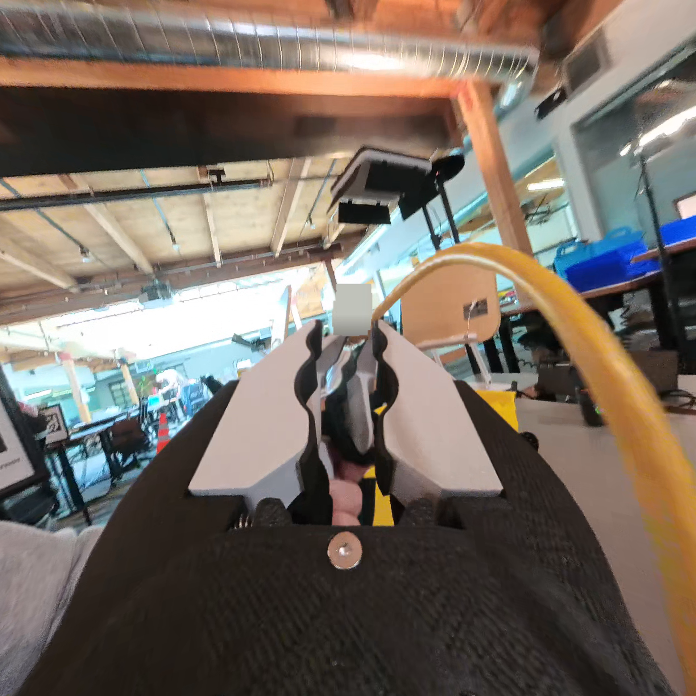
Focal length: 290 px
What's the additional depth of pixel column 641, row 78 compared with pixel column 513, row 52? Round it. Say it as you would aloud. Answer: Thirty-six centimetres.
Please report the distance between the lens and pixel column 291, row 194. Round it. Say it as you would aloud. Answer: Four hundred forty-seven centimetres.
Of the two, pixel column 381, row 625 and pixel column 183, row 111, which one is farther back? Answer: Pixel column 183, row 111.
From where this photo was taken, how far away is pixel column 317, row 136? Round it. Say it as you would aloud. Answer: Two hundred forty-eight centimetres.
Distance of pixel column 158, row 16 from the lens? Round it. Say it as you would aloud. Answer: One hundred forty-seven centimetres.
